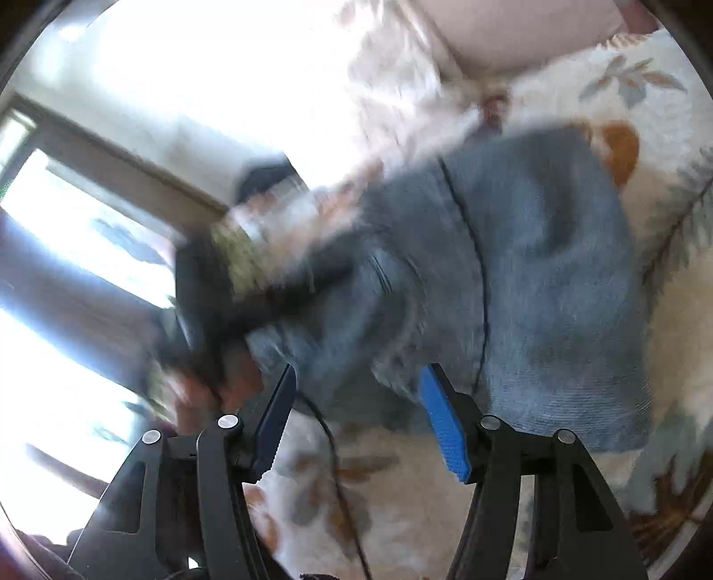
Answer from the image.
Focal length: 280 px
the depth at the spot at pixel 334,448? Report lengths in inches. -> approx. 8.7 inches
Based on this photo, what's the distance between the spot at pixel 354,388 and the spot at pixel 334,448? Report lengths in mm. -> approx. 63 millimetres
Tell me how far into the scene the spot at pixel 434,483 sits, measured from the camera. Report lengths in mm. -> approx. 143 millimetres
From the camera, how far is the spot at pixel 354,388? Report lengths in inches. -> approx. 8.7 inches
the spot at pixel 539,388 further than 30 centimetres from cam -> no
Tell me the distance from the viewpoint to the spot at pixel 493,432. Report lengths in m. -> approx. 0.067 metres
